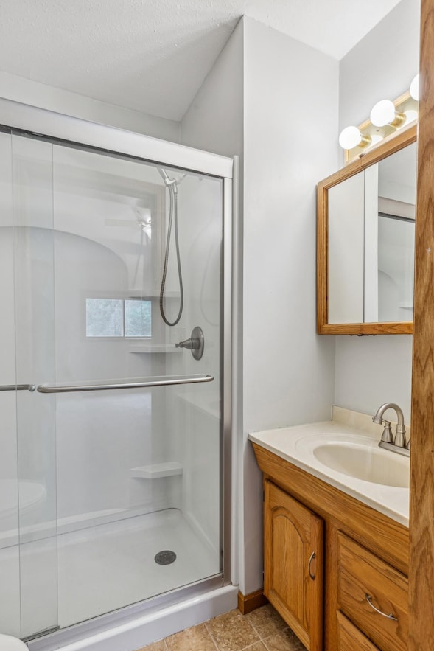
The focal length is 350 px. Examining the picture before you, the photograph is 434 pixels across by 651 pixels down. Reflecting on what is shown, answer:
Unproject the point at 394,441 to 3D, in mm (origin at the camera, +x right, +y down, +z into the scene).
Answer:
(658, 430, 1301)

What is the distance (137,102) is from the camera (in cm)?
207

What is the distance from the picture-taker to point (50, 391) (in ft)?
4.29

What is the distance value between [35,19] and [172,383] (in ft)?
5.56

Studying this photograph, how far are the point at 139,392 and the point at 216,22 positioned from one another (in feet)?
5.50

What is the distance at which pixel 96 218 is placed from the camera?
1.45 metres

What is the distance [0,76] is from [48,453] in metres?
1.92

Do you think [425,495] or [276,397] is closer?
[425,495]

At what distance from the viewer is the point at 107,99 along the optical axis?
2.06 meters

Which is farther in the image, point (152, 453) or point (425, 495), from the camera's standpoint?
point (152, 453)

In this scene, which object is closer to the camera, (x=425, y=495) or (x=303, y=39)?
(x=425, y=495)

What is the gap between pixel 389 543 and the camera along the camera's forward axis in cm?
89

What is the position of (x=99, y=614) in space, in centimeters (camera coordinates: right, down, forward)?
(-44, 109, 134)

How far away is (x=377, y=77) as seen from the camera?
1.51 m

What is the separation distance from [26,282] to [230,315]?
802 millimetres

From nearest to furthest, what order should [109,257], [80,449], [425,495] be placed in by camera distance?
[425,495], [109,257], [80,449]

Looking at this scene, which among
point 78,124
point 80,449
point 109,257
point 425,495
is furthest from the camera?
point 80,449

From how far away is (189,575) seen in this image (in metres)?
1.52

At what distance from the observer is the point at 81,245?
1412 millimetres

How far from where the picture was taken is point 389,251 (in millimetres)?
1374

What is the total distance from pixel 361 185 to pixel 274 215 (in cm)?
37

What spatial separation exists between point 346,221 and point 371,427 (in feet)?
2.95

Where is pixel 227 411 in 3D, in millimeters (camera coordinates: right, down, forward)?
(45, 372, 1532)
